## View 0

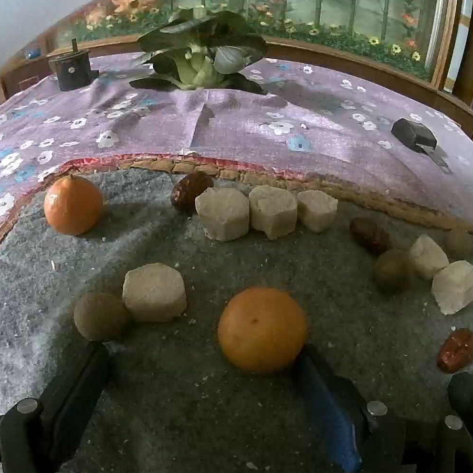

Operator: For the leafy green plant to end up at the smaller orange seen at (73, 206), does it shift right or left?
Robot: Left
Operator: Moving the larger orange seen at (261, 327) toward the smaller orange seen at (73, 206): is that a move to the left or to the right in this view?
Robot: Left
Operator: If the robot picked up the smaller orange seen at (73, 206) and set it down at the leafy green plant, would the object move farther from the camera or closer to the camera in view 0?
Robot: Farther
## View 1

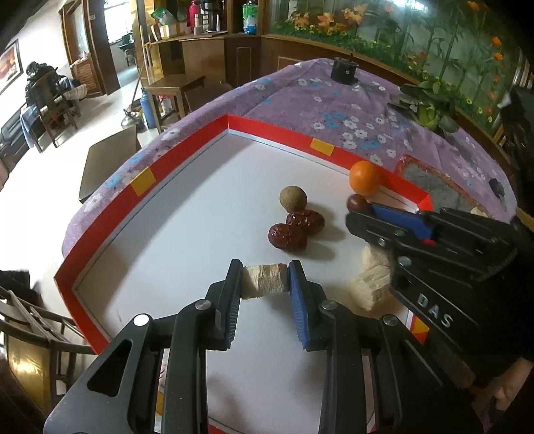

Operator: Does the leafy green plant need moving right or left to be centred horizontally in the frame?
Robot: Left
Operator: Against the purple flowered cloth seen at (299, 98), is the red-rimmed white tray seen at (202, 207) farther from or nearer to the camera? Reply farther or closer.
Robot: Closer
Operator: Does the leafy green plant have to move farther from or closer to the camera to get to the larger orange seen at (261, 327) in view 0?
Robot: Closer
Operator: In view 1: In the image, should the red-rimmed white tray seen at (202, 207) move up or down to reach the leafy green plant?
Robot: Up
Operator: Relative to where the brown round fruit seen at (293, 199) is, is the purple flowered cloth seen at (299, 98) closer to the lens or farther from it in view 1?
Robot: Farther
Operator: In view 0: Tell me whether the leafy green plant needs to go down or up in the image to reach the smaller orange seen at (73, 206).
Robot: Down
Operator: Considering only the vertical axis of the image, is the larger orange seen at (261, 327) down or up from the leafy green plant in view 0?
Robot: Down
